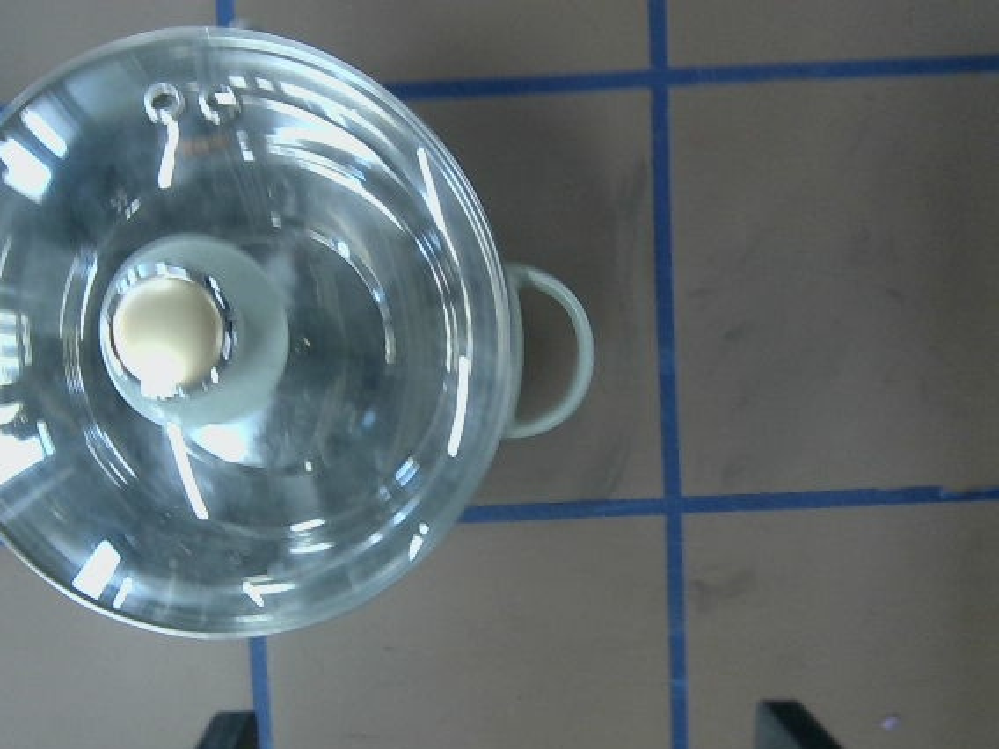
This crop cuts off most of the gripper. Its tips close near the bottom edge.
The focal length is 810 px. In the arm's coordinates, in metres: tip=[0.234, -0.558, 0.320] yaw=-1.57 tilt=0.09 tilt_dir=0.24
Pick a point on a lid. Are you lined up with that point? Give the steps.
Lid: pixel (218, 317)
Going straight down, the gripper lands at: (474, 516)
Gap right in the image ≈ -0.095 m
Gap up in the image ≈ 0.097 m
Image right, in the arm's axes = (cos(yaw), sin(yaw)) = (cos(-1.57), sin(-1.57)) = (0.001, -1.000)
Image up, in the arm's axes = (-sin(yaw), cos(yaw)) = (1.000, 0.001)
Move = gap right × image right + gap up × image up = -0.095 × (0.001, -1.000) + 0.097 × (1.000, 0.001) = (0.097, 0.095) m
New position = tip + move = (0.234, -0.558) + (0.097, 0.095) = (0.331, -0.463) m
Length of the move = √(0.097² + 0.095²) = 0.136 m
Lined up (within 0.02 m)? 0.136 ≥ 0.02, so no
